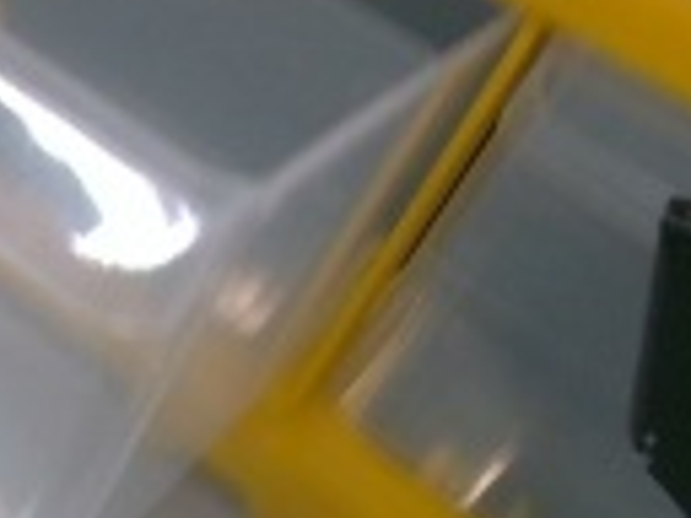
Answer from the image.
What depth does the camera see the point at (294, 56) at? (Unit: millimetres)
~197 millimetres
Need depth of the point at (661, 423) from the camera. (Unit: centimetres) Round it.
~11 centimetres
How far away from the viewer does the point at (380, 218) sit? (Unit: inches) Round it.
~7 inches
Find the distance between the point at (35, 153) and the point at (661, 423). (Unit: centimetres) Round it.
~6 centimetres
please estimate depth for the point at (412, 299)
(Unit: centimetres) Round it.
~21 centimetres
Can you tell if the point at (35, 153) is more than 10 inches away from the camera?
no
